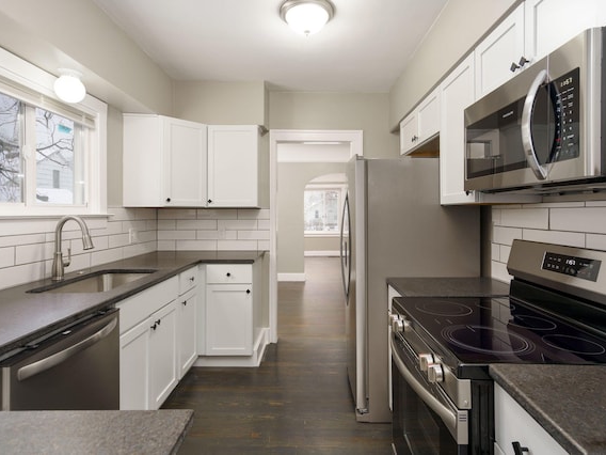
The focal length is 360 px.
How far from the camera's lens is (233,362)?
2.99 m

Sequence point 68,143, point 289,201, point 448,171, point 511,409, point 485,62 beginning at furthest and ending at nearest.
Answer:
point 289,201, point 68,143, point 448,171, point 485,62, point 511,409

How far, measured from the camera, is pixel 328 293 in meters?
5.79

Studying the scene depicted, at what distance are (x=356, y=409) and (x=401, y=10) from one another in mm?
2419

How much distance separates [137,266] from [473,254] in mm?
2190

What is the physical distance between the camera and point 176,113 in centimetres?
330

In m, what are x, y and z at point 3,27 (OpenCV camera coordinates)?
(-1.27, -0.85, 1.54)

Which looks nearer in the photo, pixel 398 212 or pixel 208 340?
pixel 398 212

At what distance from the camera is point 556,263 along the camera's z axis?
4.70 ft

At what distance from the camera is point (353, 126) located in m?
3.55

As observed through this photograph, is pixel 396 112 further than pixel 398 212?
Yes

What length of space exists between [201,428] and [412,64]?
2879 millimetres

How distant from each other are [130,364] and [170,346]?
523 millimetres

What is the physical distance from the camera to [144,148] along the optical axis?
2.92m

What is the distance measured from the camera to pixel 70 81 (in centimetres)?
198

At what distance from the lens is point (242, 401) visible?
2.43 metres

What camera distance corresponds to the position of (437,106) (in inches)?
87.7

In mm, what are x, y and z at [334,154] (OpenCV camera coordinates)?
(628, -1453, 7233)

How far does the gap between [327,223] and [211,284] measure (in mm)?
7806

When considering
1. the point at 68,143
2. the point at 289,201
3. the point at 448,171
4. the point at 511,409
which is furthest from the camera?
the point at 289,201

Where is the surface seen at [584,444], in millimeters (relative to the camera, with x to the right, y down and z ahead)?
(464, 358, 598)

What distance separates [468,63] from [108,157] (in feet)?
8.11

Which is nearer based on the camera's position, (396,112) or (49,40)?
(49,40)
